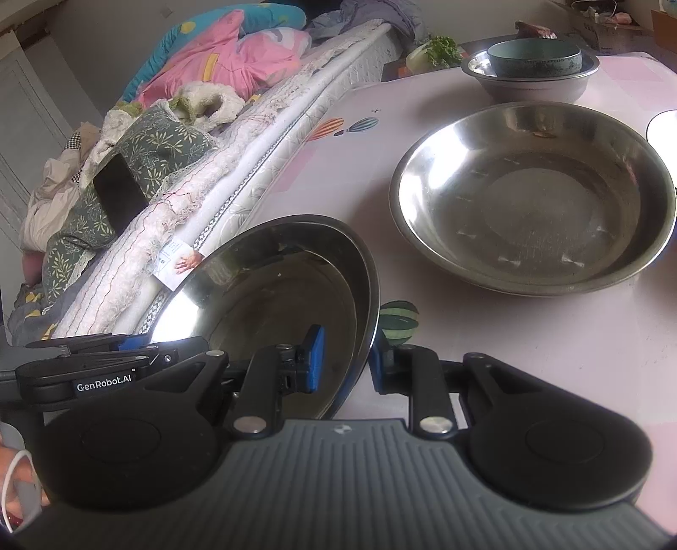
Operator: How much distance separates the camera from point (447, 322)?
Robot: I'd say 16.7 cm.
Operator: For this image, is the camera closer to point (516, 273) or not, when compared with point (125, 255)?
Robot: Yes
Operator: Between point (222, 515) and point (350, 188), how much farther out is the latter?
Robot: 26.8 cm.
Operator: I want to know how far point (301, 306) is from the camera.
Robot: Point (301, 306) sits about 19.9 cm away.
Operator: So how far away from us is point (152, 98) in this picture?
Robot: It's roughly 68.9 cm from the lens.
Operator: How far from point (152, 98) is point (222, 515)?
Robot: It comes to 96.7 cm.
